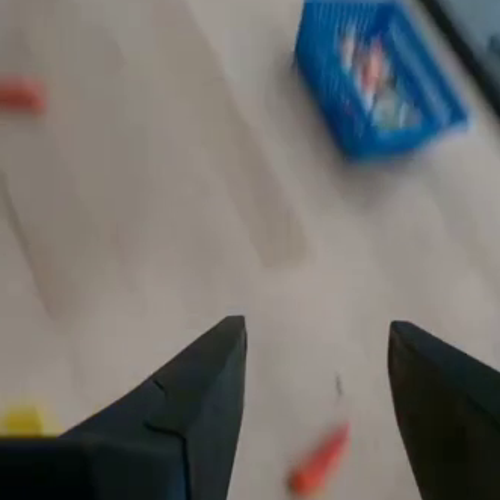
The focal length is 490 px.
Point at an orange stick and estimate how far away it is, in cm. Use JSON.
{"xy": [311, 472], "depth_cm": 29.3}
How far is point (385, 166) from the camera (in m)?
0.442
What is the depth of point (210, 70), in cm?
41.1
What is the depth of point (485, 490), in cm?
6.8
